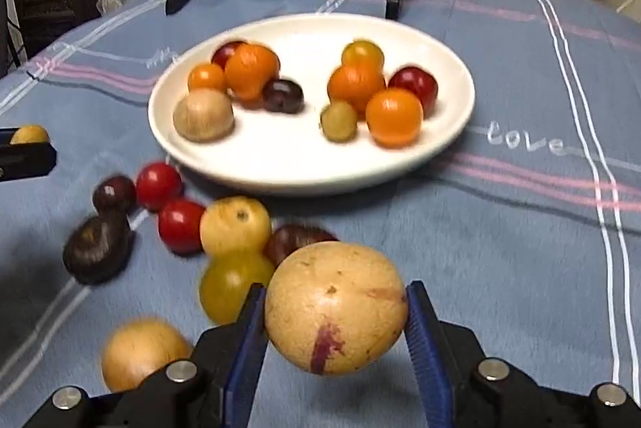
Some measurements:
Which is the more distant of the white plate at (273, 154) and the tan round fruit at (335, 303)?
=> The white plate
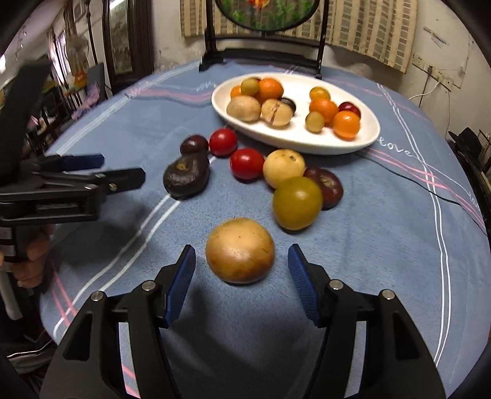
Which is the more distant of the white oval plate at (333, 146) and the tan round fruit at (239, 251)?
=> The white oval plate
